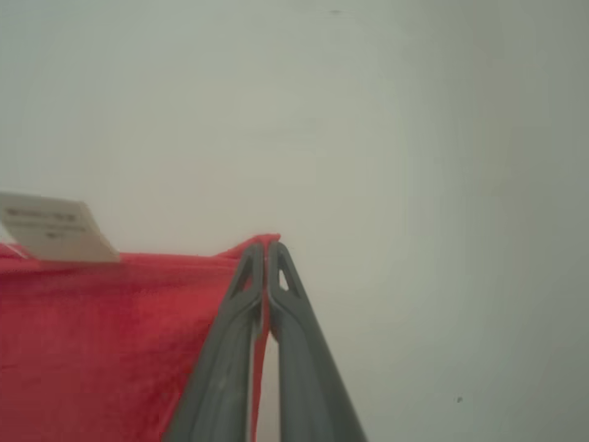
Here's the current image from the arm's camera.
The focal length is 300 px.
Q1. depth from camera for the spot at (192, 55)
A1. 33.7 cm.

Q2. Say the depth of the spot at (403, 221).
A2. 34.0 cm.

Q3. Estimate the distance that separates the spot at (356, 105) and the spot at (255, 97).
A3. 11.2 cm.

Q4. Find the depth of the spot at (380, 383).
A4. 32.0 cm.

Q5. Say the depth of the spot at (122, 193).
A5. 31.7 cm.

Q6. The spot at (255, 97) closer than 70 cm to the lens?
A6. Yes.

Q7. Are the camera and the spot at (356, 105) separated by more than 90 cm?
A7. No.

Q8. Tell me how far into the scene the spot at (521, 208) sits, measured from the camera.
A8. 35.1 cm.

